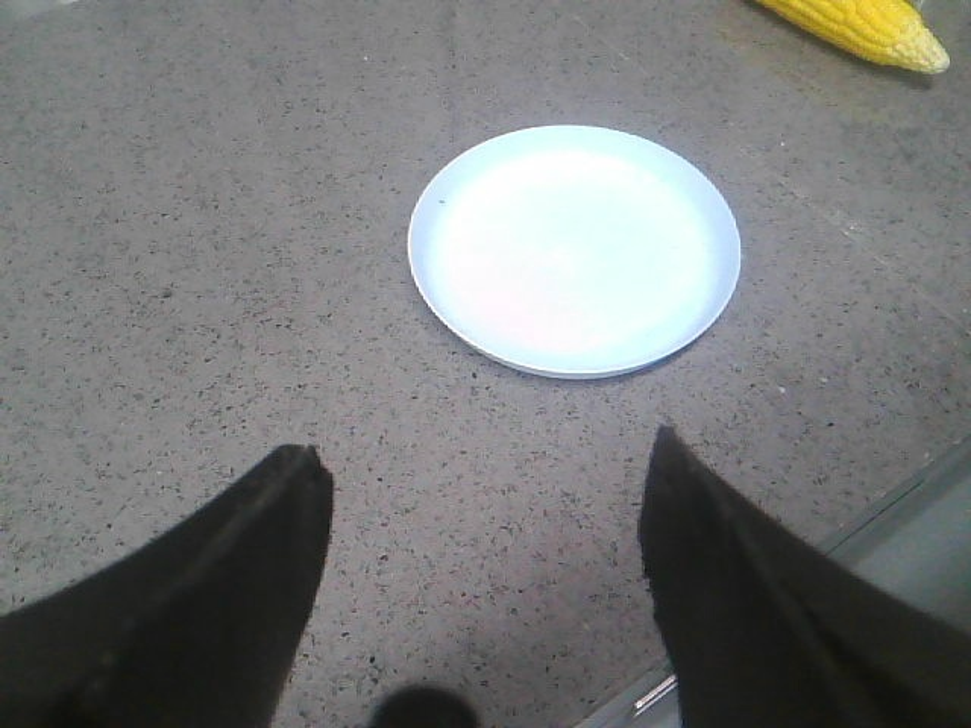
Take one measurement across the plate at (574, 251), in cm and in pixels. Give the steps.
Physical size ≈ 18.1 cm
Edges: (408, 252), (739, 252)
Apparent size = 739 - 408 = 331 px
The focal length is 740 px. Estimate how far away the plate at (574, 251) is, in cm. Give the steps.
Depth = focal length × physical size / apparent size = 740 × 18.1 / 331 = 40.5 cm
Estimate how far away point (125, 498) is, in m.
0.350
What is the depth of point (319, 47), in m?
0.557
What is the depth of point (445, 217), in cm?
43.9
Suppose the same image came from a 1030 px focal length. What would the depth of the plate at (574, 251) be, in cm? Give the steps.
Depth = focal length × physical size / apparent size = 1030 × 18.1 / 331 = 56.3 cm
